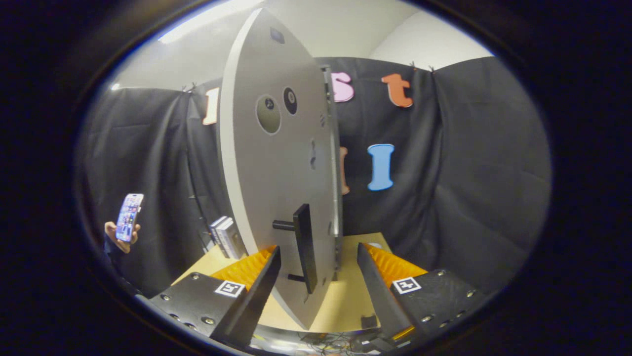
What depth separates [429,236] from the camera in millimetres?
927

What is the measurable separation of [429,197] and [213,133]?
1.479 meters

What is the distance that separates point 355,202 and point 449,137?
789mm

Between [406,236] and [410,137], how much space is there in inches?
31.89

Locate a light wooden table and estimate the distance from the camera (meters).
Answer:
(345, 296), 0.488 meters

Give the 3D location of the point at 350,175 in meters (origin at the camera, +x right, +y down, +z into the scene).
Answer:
(0.186, -0.065, 0.974)

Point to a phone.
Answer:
(129, 216)

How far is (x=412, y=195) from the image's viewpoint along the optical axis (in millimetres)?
948

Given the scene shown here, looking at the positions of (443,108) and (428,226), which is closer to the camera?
(443,108)

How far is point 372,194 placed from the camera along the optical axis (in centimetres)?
98.7

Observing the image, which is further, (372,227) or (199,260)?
(372,227)

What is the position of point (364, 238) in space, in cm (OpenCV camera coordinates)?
(27.8, 38.4, 92.9)

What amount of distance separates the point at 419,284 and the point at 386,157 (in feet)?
3.134

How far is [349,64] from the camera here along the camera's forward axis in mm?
776

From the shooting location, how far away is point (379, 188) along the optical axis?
97.5 centimetres

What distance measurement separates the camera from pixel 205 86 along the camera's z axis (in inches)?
27.83

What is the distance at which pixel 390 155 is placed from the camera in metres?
0.909

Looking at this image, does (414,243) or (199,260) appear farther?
(414,243)

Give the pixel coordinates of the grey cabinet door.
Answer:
(276, 163)

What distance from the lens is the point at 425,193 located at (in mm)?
923
